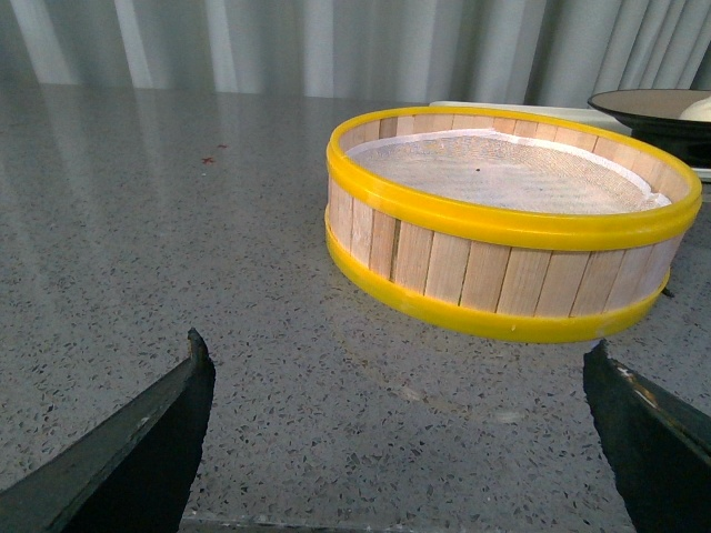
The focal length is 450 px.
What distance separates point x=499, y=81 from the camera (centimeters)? 70.4 cm
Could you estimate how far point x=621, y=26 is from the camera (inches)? 25.6 in
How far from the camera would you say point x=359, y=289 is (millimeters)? 253 mm
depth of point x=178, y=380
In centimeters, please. 8.5 cm
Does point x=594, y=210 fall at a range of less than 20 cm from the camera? no
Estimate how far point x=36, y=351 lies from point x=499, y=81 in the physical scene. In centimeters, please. 71.6 cm
